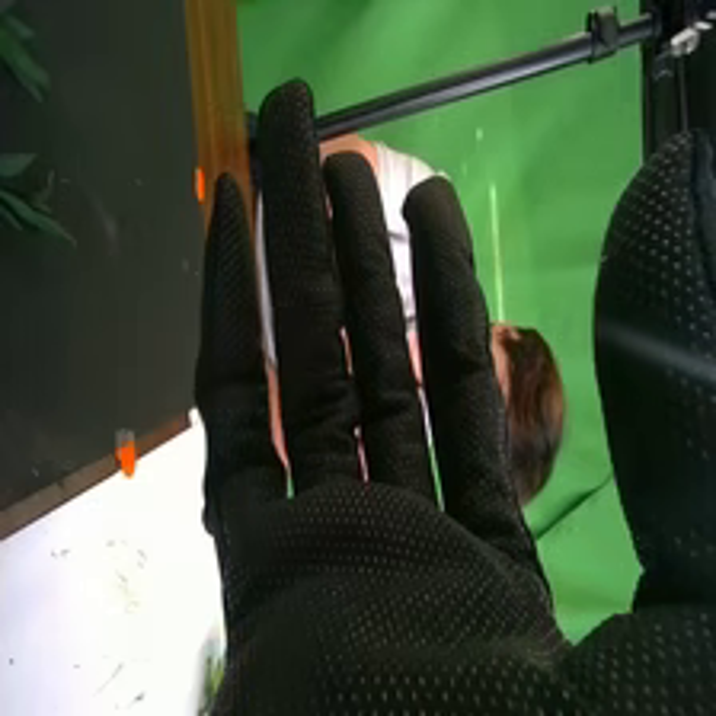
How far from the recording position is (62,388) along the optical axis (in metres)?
0.193

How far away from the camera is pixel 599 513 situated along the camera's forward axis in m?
1.422

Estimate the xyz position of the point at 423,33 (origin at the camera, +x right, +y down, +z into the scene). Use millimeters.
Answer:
(225, -659, 1306)

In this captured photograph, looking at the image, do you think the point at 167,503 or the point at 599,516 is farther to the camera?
the point at 599,516

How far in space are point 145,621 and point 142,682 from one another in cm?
2.1

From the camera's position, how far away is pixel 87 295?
21.4 centimetres

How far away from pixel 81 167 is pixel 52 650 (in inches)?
6.04

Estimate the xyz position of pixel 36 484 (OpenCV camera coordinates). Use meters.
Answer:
(-0.159, 0.036, 0.176)

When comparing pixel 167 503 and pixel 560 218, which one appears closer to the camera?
pixel 167 503

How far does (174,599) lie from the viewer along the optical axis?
26.7 centimetres

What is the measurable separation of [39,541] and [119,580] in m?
0.053

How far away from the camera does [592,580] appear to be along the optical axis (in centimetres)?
143.8

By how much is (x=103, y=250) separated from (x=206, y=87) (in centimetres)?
20.0

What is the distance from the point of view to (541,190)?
124.8cm

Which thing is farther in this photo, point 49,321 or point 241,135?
point 241,135

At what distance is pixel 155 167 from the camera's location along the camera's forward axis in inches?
11.38

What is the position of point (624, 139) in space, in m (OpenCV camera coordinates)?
(0.906, -0.419, 1.230)

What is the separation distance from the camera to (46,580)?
0.582 ft

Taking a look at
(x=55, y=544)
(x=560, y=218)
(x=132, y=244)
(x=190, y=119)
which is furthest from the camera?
(x=560, y=218)

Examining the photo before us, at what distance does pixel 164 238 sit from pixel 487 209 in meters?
1.174

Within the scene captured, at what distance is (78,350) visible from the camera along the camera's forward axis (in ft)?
0.673

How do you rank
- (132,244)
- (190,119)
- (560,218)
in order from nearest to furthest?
1. (132,244)
2. (190,119)
3. (560,218)

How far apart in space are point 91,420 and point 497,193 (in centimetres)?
127.9
